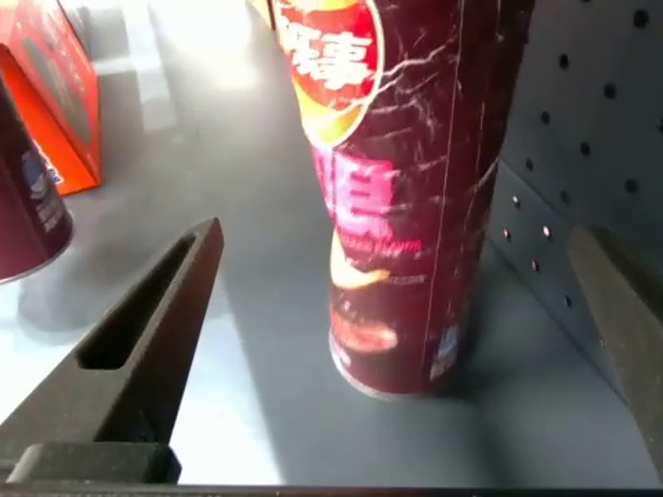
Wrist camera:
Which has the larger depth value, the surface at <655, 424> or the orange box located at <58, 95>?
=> The orange box located at <58, 95>.
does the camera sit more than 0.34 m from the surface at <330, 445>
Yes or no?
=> No.
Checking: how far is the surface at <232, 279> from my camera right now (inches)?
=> About 10.3 in.
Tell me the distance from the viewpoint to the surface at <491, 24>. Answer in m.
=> About 0.088 m.
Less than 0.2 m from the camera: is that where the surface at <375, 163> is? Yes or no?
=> Yes.
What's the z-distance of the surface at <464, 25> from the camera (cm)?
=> About 8.7 cm.
